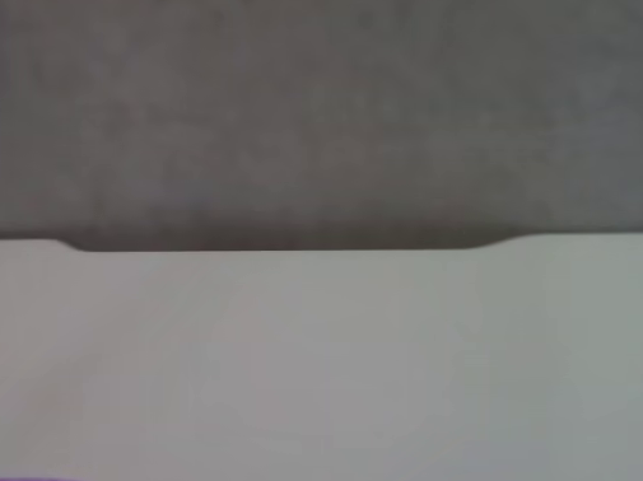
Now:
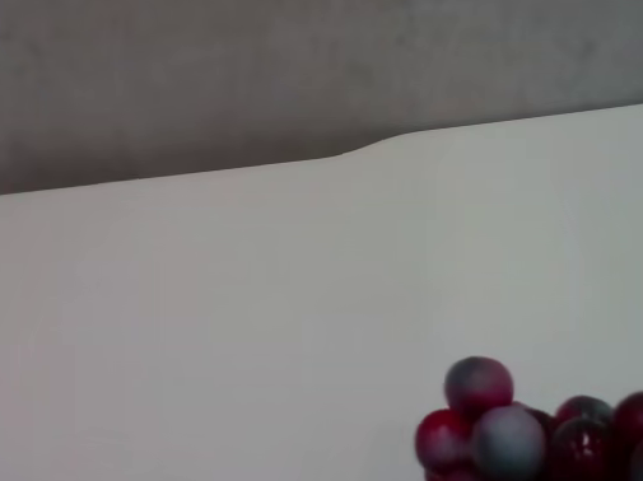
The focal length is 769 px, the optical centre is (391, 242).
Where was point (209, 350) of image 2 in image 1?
[371, 415]
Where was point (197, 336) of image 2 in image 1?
[361, 401]
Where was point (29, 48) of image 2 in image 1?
[230, 130]
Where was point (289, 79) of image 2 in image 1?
[444, 176]
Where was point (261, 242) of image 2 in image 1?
[413, 321]
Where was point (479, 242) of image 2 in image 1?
[610, 348]
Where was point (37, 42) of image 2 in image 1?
[237, 126]
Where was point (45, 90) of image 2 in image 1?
[236, 165]
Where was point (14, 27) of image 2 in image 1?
[221, 112]
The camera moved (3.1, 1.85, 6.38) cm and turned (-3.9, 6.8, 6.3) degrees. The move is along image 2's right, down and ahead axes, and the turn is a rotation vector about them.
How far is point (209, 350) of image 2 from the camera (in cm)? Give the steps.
Same point in image 1: (371, 415)
Lens distortion: small
Without the rotation = (371, 415) rotated by (3.9, -6.8, -6.3) degrees = (296, 368)
Parallax in x = 296 − 209 = 87 px
Pixels from centre = 296 − 391 = -95 px
Depth = (focal length × move right − pixels from centre × move ahead) / parallax = (769 × 3.1 − (-95) × 6.38) / 87 = (2383.9 − (-606.1)) / 87 = 2990 / 87 = 34.4 cm
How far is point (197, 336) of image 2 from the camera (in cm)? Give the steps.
Same point in image 1: (361, 401)
Lens distortion: small
Without the rotation = (361, 401) rotated by (3.9, -6.8, -6.3) degrees = (285, 356)
Parallax in x = 285 − 197 = 88 px
Pixels from centre = 285 − 391 = -106 px
Depth = (focal length × move right − pixels from centre × move ahead) / parallax = (769 × 3.1 − (-106) × 6.38) / 88 = (2383.9 − (-676.28)) / 88 = 3060.18 / 88 = 34.8 cm
